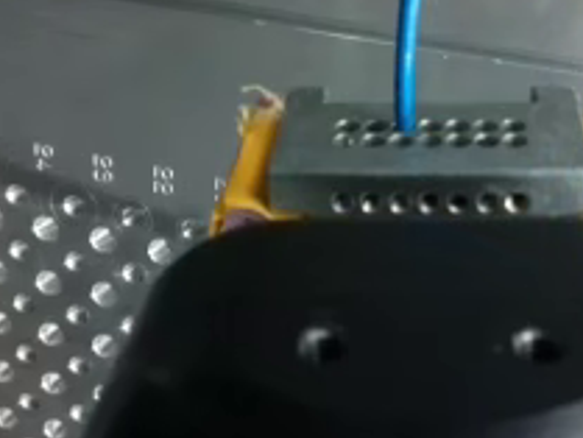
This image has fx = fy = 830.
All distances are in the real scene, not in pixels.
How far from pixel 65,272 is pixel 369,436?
25 centimeters.
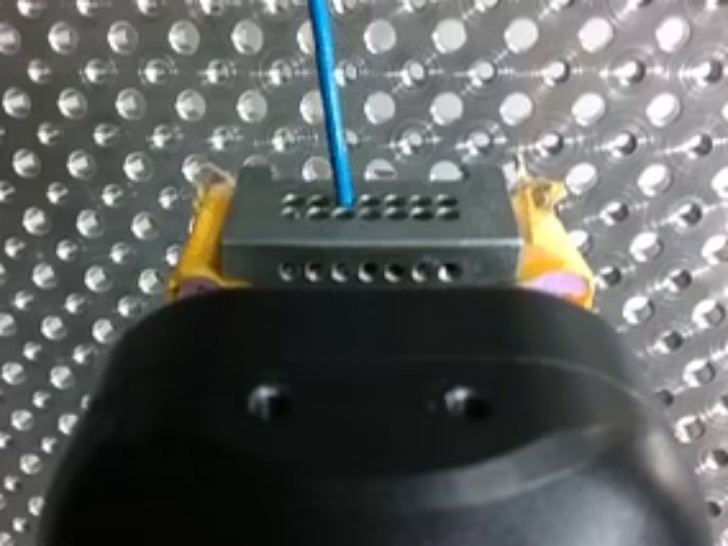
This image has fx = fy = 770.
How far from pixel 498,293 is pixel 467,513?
3 centimeters.
